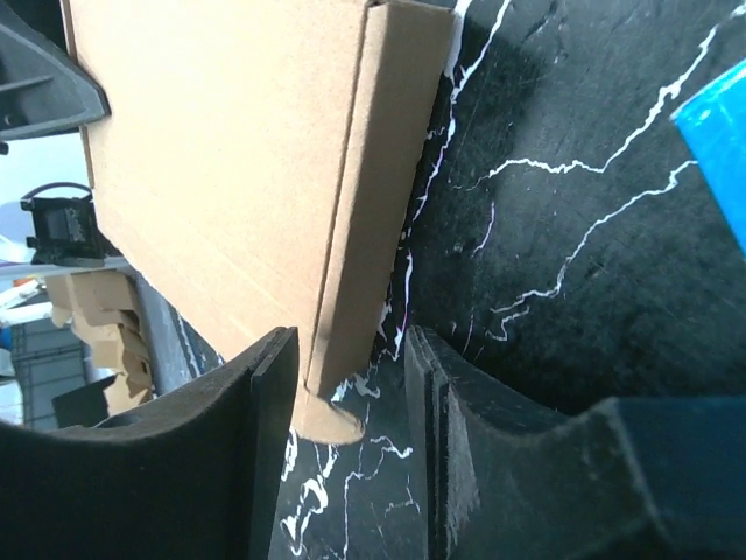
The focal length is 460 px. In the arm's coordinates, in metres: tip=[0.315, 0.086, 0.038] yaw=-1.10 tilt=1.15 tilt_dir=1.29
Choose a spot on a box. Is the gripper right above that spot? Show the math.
Box: pixel (254, 154)
Spot straight below the gripper: (407, 324)
Offset right in the image: about -0.033 m
Offset up in the image: about 0.057 m
Image right, in the arm's axes = (cos(yaw), sin(yaw)) = (cos(-1.10), sin(-1.10)) = (0.454, -0.891)
Image up, in the arm's axes = (-sin(yaw), cos(yaw)) = (0.891, 0.454)
Move = offset right * image right + offset up * image up = -0.033 * (0.454, -0.891) + 0.057 * (0.891, 0.454) = (0.036, 0.055) m
Goal = tip + move = (0.315, 0.086) + (0.036, 0.055) = (0.351, 0.141) m
Length of the move = sqrt(0.036^2 + 0.055^2) = 0.066 m
Lined up (within 0.02 m)? 0.066 >= 0.02, so no
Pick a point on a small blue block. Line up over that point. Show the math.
Small blue block: pixel (711, 121)
Spot straight below the gripper: (407, 324)
Offset right in the image: about 0.095 m
Offset up in the image: about 0.056 m
Image right, in the arm's axes = (cos(yaw), sin(yaw)) = (cos(-1.10), sin(-1.10)) = (0.454, -0.891)
Image up, in the arm's axes = (-sin(yaw), cos(yaw)) = (0.891, 0.454)
Move = offset right * image right + offset up * image up = 0.095 * (0.454, -0.891) + 0.056 * (0.891, 0.454) = (0.093, -0.059) m
Goal = tip + move = (0.315, 0.086) + (0.093, -0.059) = (0.408, 0.027) m
Length of the move = sqrt(0.093^2 + (-0.059)^2) = 0.110 m
Lined up before the move (within 0.02 m)? 0.110 >= 0.02, so no
